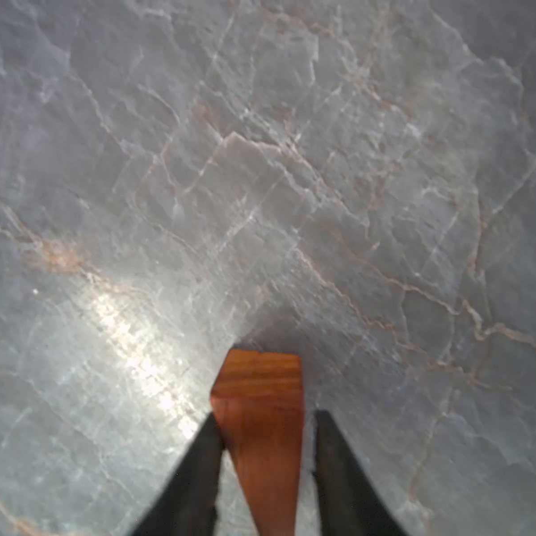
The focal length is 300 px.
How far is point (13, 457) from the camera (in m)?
0.120
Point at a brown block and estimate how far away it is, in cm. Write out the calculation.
Pixel: (258, 395)
Opposite edges: (224, 441), (301, 444)
Span in the image = sqrt((301 - 224)^2 + (444 - 441)^2) = 77 px
True span: about 2.1 cm
Distance = focal length * true span / span in the image = 300 * 2.1 / 77 = 8.2 cm
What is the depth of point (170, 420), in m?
0.112
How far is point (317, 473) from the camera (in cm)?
9.1
